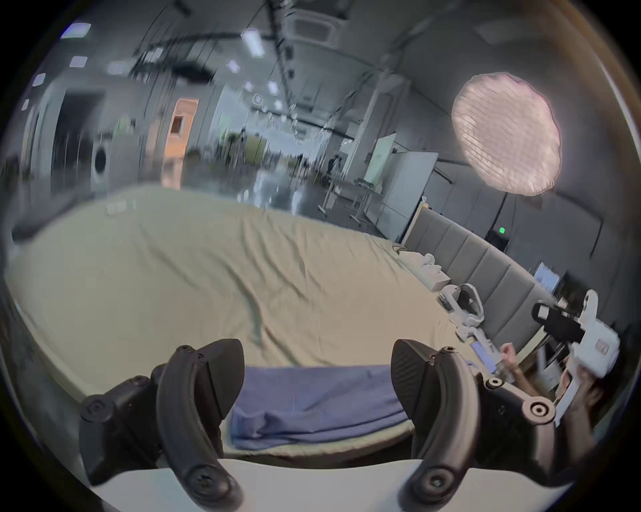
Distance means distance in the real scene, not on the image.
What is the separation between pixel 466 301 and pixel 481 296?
0.092m

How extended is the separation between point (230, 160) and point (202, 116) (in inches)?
85.26

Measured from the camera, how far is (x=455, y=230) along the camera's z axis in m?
0.944

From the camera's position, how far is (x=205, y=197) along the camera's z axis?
0.904m

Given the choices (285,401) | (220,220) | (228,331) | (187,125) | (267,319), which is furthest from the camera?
(187,125)

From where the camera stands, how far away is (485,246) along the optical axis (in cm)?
73.2

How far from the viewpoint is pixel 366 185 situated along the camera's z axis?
3483mm

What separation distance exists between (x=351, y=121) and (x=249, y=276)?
7.604 m

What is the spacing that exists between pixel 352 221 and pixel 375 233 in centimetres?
50.8

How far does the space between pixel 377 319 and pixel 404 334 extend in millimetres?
95

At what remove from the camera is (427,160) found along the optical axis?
99.13 inches

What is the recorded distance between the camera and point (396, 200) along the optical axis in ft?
10.775

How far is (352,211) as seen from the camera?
14.735ft

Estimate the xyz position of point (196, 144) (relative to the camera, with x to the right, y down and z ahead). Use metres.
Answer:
(-4.224, -3.824, 4.811)

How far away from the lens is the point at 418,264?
35.91 inches

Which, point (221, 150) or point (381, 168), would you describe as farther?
point (221, 150)

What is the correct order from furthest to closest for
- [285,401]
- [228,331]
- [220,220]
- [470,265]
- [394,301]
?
[470,265] > [220,220] > [394,301] > [228,331] > [285,401]

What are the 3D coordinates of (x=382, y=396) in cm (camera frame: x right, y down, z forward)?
(11.8, 26.9, 28.7)

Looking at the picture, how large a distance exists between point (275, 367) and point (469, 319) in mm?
793

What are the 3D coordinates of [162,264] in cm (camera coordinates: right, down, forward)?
(-40.7, 1.9, 37.8)

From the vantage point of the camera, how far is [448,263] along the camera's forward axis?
958mm

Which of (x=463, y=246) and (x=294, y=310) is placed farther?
(x=463, y=246)

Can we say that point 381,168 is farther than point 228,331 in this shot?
Yes
